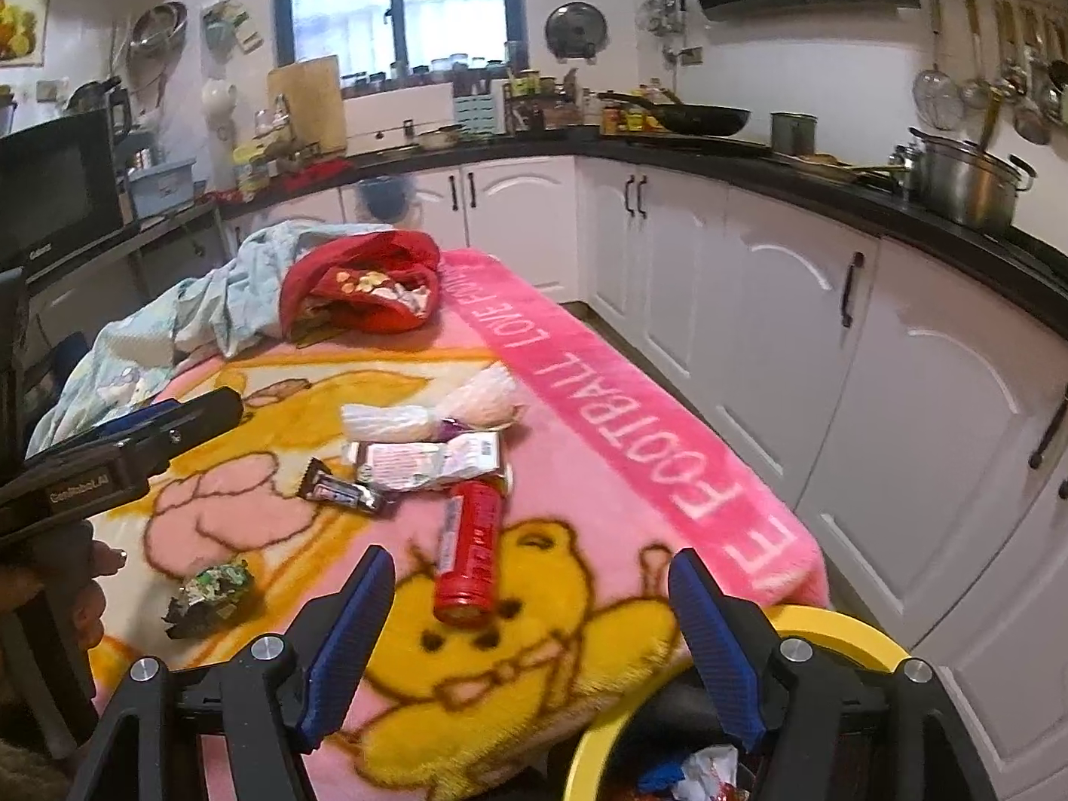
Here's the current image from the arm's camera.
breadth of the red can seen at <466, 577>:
3 cm
